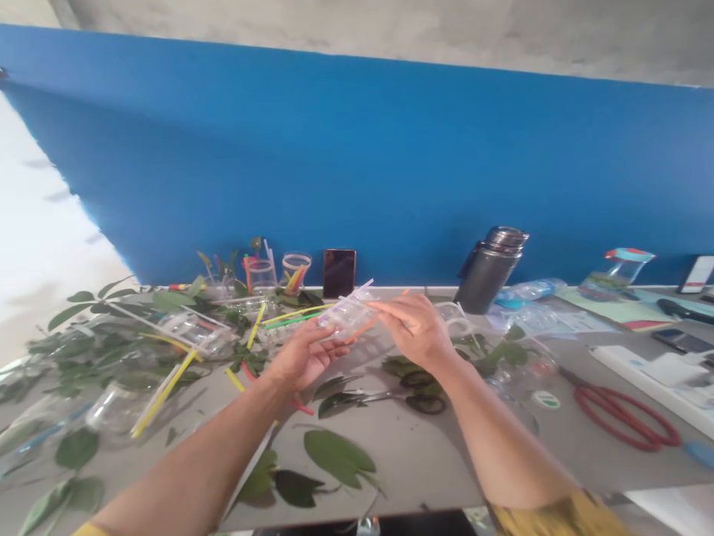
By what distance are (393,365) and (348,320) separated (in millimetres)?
142

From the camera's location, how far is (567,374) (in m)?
0.432

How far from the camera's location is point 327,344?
0.393 m

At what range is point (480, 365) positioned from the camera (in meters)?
0.416

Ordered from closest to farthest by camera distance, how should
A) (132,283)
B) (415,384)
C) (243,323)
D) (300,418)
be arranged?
(300,418) → (415,384) → (243,323) → (132,283)

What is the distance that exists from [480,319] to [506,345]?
0.156 metres

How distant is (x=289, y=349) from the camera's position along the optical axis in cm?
31.4

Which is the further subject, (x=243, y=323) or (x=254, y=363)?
(x=243, y=323)

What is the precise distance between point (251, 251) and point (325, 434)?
46.7 centimetres

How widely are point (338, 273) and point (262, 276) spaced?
251 millimetres

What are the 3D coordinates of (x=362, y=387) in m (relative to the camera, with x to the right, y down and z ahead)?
(0.008, 0.242, 0.367)

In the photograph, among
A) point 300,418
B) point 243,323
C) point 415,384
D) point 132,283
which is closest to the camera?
point 300,418

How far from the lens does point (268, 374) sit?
0.983ft

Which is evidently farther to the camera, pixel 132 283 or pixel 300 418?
pixel 132 283

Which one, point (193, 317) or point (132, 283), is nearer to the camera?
point (193, 317)

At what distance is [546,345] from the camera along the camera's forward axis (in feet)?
1.658

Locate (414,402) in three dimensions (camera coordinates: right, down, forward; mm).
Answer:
(83, 258, 351)

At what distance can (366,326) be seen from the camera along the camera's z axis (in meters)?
0.379

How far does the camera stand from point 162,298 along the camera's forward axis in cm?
40.7

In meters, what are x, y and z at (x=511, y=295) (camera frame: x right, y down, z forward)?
(0.392, 0.093, 0.633)

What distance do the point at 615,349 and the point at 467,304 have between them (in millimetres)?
263

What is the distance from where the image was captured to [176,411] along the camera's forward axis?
1.004ft

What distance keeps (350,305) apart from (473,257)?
34.0 cm
